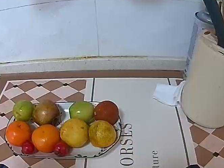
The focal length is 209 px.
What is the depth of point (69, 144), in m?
0.426
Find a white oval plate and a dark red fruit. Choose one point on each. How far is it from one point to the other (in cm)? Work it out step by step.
White oval plate: at (94, 154), depth ≈ 44.0 cm
Dark red fruit: at (106, 112), depth ≈ 44.9 cm
Gap across the image ≈ 9.6 cm
Depth gap = 44.9 − 44.0 = 0.9 cm
Total distance = √(gap across the image² + depth gap²) = √(9.6² + 0.9²) = 9.6 cm
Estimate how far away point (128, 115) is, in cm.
52.2
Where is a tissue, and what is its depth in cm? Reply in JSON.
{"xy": [168, 93], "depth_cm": 55.2}
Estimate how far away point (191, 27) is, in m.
0.527
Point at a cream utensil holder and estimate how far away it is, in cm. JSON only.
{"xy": [215, 83], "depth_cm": 38.7}
